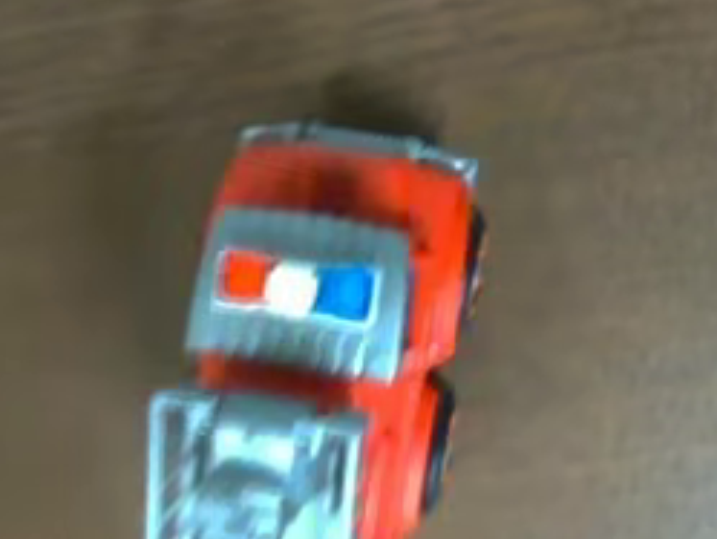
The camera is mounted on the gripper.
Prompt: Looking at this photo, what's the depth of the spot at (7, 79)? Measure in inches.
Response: 10.0 inches.

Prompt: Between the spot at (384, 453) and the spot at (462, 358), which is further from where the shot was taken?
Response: The spot at (462, 358).

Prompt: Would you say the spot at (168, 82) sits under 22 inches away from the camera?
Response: Yes.

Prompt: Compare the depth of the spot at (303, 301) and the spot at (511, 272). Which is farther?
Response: The spot at (511, 272).

